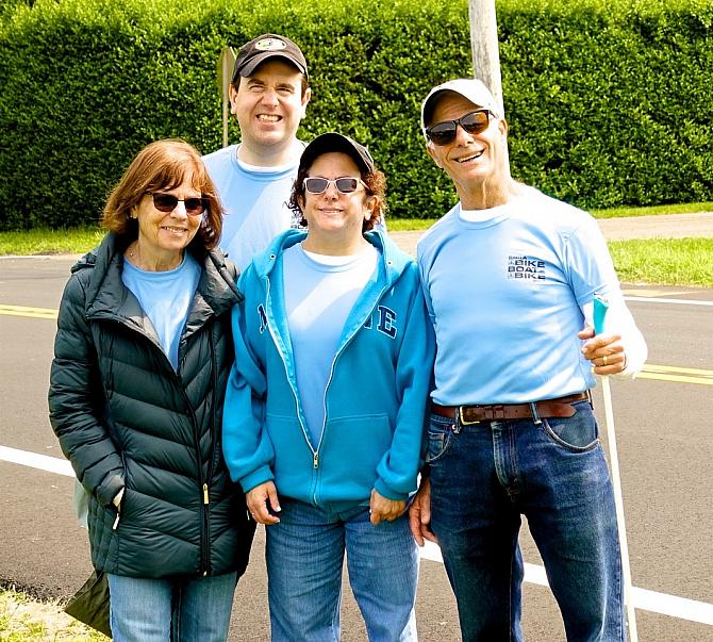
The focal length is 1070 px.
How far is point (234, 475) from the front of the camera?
3041mm

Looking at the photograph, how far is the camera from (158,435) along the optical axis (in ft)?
9.86

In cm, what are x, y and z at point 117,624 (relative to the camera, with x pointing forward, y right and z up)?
(301, -67, -85)

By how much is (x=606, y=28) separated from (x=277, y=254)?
18745 millimetres

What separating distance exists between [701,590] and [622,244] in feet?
38.0

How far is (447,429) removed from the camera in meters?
2.91

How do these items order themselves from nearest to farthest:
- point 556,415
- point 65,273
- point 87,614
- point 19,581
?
1. point 556,415
2. point 87,614
3. point 19,581
4. point 65,273

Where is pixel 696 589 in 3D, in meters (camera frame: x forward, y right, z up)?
(4.45, 1.42, -1.12)

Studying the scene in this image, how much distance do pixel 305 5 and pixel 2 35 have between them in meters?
5.96

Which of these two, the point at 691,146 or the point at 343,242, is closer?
the point at 343,242

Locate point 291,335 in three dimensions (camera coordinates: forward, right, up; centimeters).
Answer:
(307, -19, -4)

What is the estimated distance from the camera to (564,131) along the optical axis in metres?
20.5

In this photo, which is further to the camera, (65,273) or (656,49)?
(656,49)

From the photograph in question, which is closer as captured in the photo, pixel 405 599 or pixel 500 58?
pixel 405 599

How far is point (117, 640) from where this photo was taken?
302 cm

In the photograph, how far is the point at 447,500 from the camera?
2.92m

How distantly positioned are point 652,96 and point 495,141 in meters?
19.2

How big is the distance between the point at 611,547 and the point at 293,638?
95 cm

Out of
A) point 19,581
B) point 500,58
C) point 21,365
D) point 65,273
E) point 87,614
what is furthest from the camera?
point 500,58

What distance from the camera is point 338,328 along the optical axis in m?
3.05

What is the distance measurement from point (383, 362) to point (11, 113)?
19.3 metres

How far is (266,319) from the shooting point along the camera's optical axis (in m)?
3.08

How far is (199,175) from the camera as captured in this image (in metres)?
3.14
